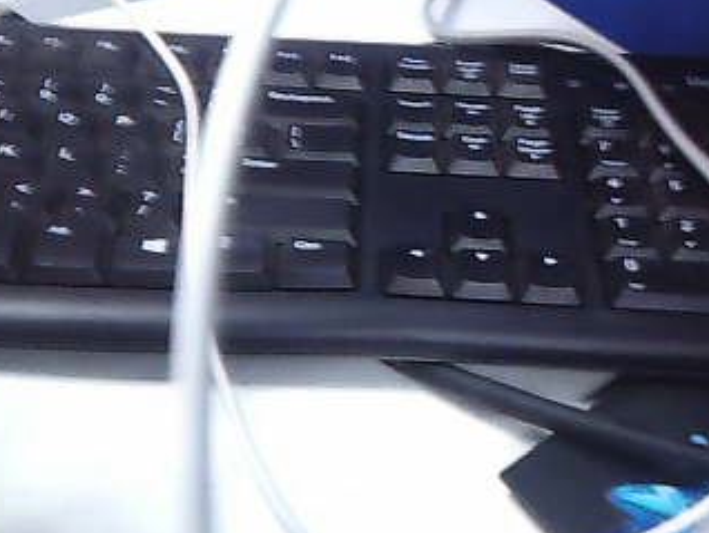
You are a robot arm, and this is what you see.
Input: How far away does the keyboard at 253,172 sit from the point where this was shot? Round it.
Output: About 0.32 m.
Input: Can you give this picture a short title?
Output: Black keyboard behind white cables
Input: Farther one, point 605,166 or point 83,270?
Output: Point 605,166.
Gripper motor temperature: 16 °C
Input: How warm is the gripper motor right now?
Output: The gripper motor is at 16 °C.
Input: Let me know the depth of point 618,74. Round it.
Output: About 0.37 m.
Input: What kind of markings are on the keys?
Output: The dark keys have small white letters and symbols printed on them.
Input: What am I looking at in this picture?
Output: It's a close view of a black computer keyboard on a bright white surface, with pale cables hanging in front of it and a dark item with a bright blue design at the lower right.
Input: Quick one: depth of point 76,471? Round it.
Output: About 0.26 m.
